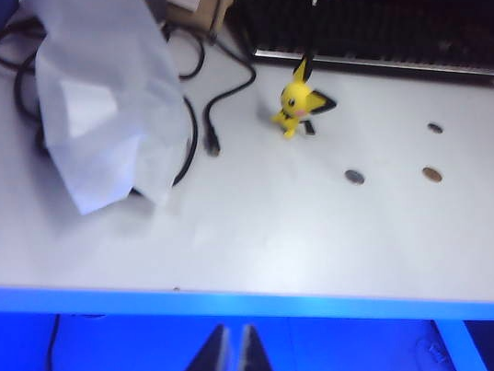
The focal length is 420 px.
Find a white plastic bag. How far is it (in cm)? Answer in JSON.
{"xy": [104, 91], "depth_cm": 32.7}
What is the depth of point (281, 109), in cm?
43.4
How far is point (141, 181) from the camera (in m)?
0.272
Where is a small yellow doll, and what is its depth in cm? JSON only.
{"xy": [301, 106], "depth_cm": 37.5}
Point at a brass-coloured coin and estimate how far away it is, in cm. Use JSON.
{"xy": [433, 174], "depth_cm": 42.4}
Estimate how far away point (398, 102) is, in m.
0.519
